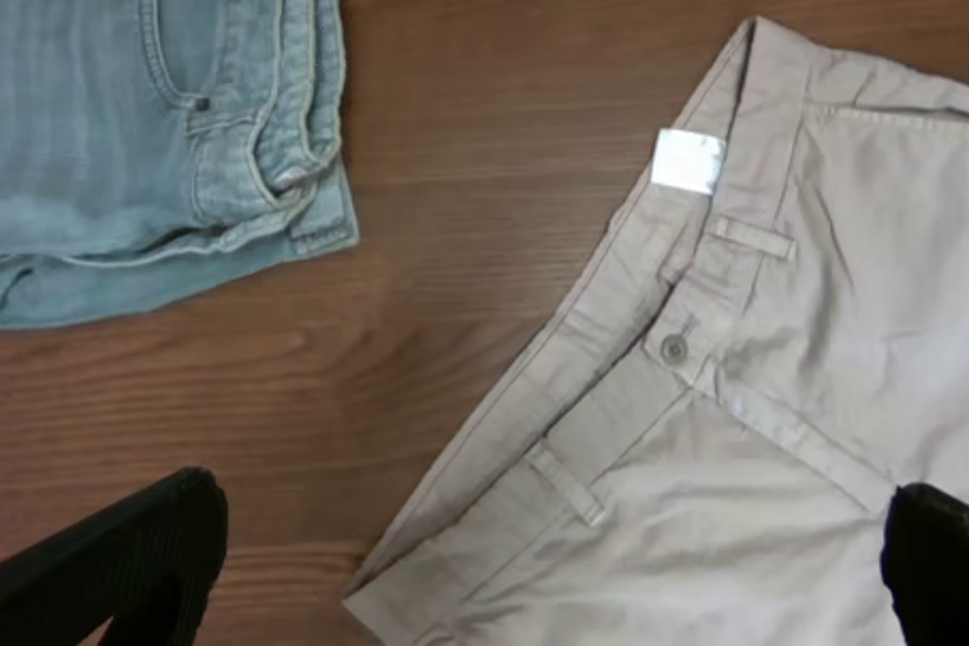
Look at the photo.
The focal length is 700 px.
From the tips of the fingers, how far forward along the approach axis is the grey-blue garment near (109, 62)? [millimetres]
Approx. 338 millimetres.

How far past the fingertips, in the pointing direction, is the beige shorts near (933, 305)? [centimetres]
Approx. 31.0 centimetres.

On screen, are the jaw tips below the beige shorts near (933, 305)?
Yep.

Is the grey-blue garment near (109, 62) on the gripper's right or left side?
Left.

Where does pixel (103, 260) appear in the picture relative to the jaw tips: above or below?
Above.

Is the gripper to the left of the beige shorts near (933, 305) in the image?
Yep.

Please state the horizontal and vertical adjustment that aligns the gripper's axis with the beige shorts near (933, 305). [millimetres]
Right by 235 millimetres, down by 143 millimetres.

